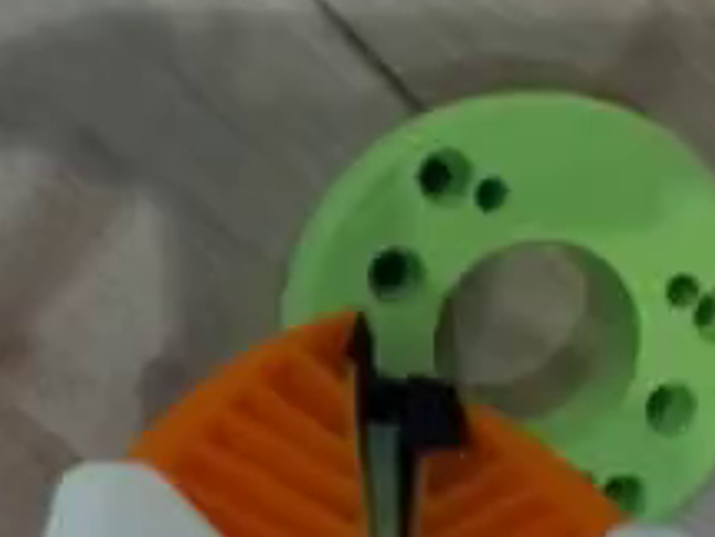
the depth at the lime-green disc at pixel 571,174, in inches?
8.3 in.
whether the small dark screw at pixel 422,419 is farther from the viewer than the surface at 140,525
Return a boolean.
True
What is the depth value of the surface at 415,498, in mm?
175 mm.
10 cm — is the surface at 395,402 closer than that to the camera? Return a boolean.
False
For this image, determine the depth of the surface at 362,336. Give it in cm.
19.0 cm.
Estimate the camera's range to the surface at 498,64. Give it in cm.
22.5 cm.
